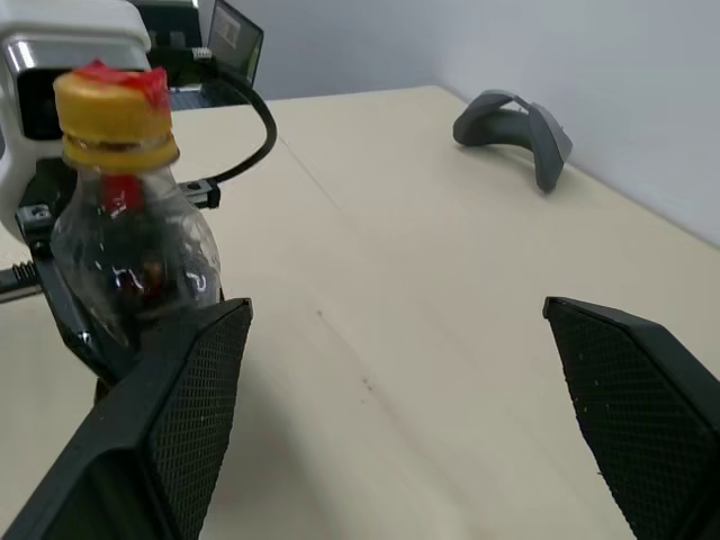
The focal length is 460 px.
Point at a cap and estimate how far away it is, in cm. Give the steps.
Pixel: (114, 113)
Edges: (107, 67), (124, 170)
Size in the image = √((124 - 107)² + (170 - 67)²) = 104 px
True size ≈ 2.7 cm
Distance from the camera = focal length × true size / size in the image = 460 × 2.7 / 104 = 11.9 cm
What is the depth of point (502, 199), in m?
0.547
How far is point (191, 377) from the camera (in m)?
0.070
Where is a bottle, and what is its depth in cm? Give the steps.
Pixel: (133, 248)
Edges: (80, 69), (155, 320)
Size in the image = √((155 - 80)² + (320 - 69)²) = 262 px
True size ≈ 7.5 cm
Distance from the camera = focal length × true size / size in the image = 460 × 7.5 / 262 = 13.2 cm
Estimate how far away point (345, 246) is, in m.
0.441
